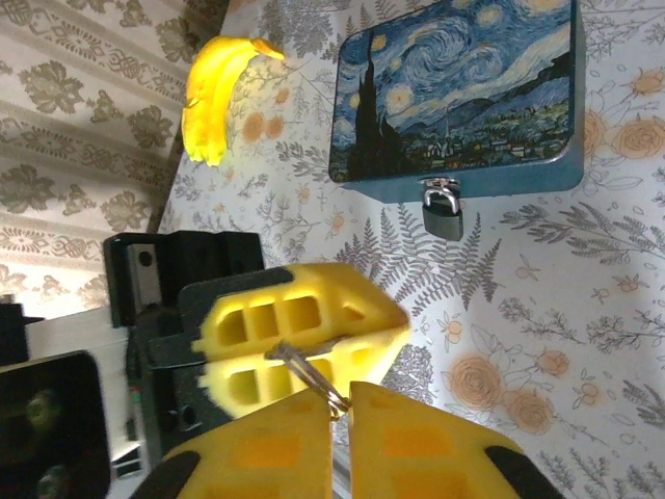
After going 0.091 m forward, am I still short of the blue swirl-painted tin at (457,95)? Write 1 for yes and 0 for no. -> 1
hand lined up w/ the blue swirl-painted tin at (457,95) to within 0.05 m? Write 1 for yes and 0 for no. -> 0
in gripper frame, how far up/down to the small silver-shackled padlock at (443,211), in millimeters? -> It's 35 mm down in the gripper's frame.
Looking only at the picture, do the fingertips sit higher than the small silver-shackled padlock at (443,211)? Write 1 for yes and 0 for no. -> 0.
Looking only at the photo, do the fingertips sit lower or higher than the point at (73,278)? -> In the photo, the fingertips appear lower than the point at (73,278).
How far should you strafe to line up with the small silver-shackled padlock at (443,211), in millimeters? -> About 84 mm to the right, I think.
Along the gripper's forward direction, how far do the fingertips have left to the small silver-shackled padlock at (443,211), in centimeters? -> 22.8 cm or so.
